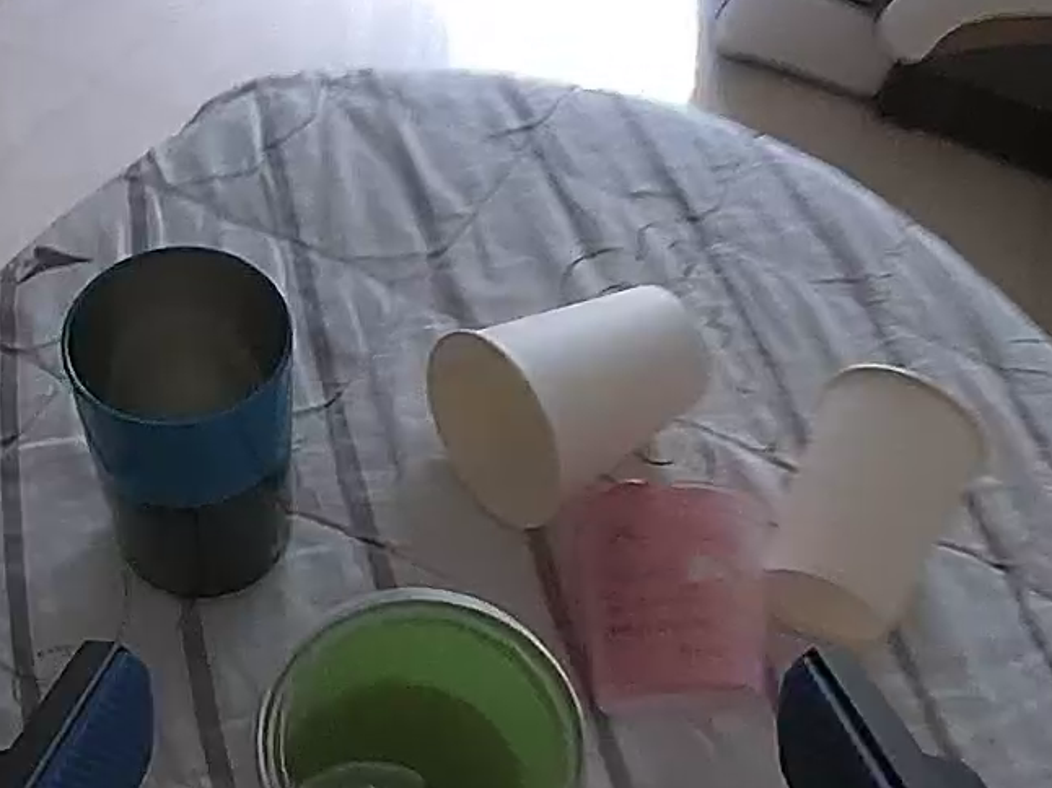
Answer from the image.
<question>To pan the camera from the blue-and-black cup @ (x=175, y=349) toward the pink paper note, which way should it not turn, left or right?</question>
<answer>left</answer>
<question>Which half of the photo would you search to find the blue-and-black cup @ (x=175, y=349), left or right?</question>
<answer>left</answer>
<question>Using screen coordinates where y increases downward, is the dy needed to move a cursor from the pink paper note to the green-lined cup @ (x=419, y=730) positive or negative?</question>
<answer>positive</answer>
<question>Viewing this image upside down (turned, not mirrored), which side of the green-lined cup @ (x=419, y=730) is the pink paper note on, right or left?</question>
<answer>left</answer>
